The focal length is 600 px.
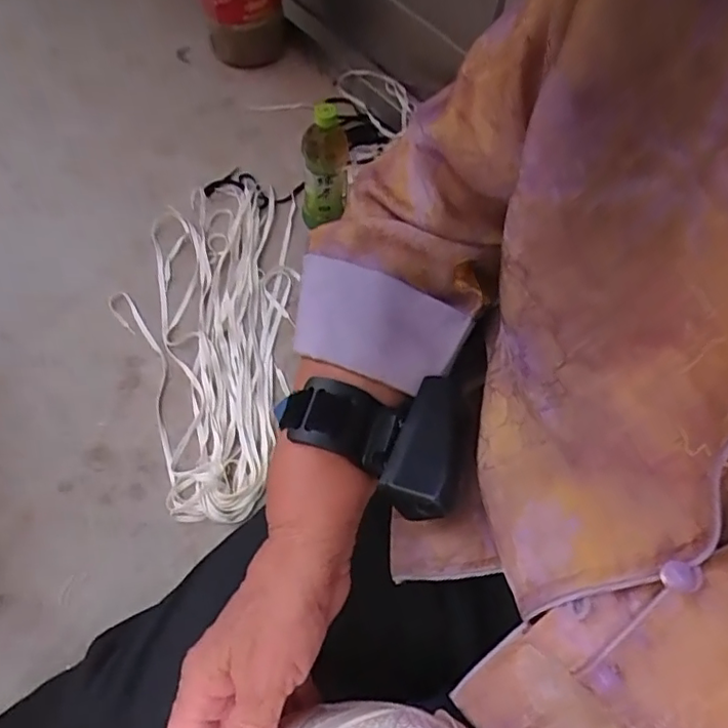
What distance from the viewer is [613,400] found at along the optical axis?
230 mm

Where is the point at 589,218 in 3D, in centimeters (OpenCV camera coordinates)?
(8.1, -5.2, 21.7)

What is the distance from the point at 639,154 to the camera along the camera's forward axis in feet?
0.667

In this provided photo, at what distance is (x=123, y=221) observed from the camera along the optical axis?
3.404 ft

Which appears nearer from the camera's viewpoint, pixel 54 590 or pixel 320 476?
pixel 320 476

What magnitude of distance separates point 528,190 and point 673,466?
0.111m

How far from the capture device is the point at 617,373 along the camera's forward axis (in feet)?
0.754

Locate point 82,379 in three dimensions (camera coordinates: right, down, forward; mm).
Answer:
(-394, 22, 839)

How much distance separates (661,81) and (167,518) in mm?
718

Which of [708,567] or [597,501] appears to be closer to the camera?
[708,567]

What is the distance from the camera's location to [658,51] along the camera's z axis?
190mm

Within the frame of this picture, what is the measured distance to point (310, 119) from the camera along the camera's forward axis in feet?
4.301

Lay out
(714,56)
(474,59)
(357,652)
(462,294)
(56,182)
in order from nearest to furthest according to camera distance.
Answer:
(714,56) → (474,59) → (462,294) → (357,652) → (56,182)

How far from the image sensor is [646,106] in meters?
0.197

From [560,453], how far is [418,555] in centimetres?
12.5

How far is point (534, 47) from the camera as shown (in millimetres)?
235

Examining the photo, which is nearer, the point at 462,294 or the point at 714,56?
the point at 714,56

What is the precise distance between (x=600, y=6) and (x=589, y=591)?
0.199 meters

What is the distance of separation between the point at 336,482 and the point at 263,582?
0.056 meters

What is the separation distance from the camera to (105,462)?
2.609ft

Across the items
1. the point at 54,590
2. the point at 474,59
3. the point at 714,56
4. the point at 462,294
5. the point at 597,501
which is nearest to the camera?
the point at 714,56

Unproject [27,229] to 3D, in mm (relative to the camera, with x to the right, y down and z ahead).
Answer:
(-577, -231, 1025)

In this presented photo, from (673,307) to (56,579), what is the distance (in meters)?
0.731
